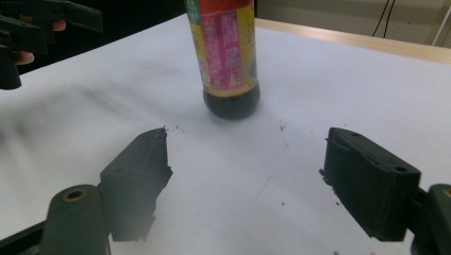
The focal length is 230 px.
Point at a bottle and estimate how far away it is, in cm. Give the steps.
Location: (228, 58)
Edges: (197, 60), (256, 56)
Size in pixels = √((256 - 197)² + (60 - 56)²) = 59 px
Physical size ≈ 5.7 cm
Distance from the camera = focal length × physical size / size in pixels = 230 × 5.7 / 59 = 22.2 cm
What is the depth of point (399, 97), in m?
0.26
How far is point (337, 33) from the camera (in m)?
0.45
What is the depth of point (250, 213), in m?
0.18
